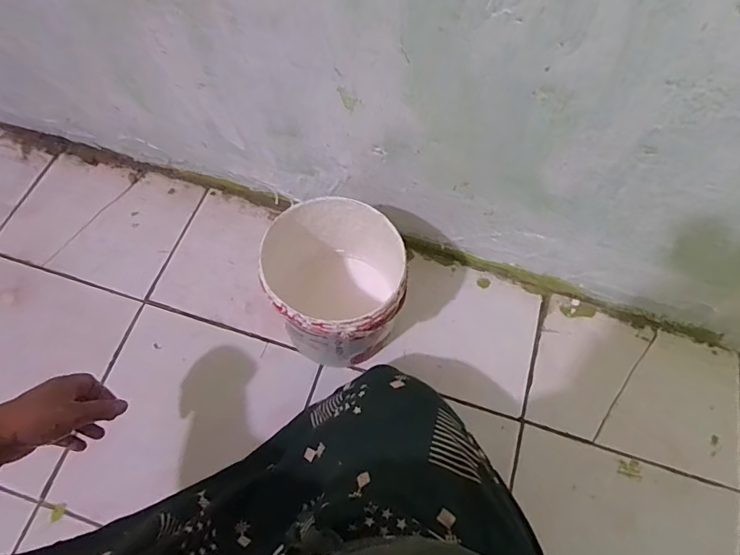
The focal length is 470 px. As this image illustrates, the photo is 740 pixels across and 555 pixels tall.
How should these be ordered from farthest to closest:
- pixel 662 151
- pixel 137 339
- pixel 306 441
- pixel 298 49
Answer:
pixel 137 339, pixel 306 441, pixel 298 49, pixel 662 151

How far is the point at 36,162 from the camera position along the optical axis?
2.771 ft

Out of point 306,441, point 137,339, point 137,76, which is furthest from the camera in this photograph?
point 137,339

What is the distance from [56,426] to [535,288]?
2.140 ft

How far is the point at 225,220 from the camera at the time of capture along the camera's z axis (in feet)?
2.672

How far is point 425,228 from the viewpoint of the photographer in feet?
2.454

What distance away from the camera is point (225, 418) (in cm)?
66.9

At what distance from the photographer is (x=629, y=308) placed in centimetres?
71.8

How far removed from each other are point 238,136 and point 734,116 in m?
0.581

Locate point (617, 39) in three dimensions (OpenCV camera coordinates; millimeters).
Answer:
(197, -189, 378)

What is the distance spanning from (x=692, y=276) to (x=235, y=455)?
2.159 ft

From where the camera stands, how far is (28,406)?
43.5 cm

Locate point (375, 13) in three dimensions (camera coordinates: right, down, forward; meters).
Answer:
(0.005, -0.243, 0.433)

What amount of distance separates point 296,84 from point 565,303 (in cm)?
51.7

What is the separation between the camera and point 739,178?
0.453m

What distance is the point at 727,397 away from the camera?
682 mm

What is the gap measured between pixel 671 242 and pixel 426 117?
0.336 meters

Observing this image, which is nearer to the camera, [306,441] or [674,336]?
[306,441]

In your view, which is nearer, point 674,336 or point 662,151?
point 662,151

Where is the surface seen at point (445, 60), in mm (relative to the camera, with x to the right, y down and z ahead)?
(72, -206, 449)

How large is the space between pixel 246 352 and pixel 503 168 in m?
0.447

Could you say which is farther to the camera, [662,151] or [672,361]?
[672,361]

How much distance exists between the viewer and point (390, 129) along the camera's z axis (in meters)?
0.570
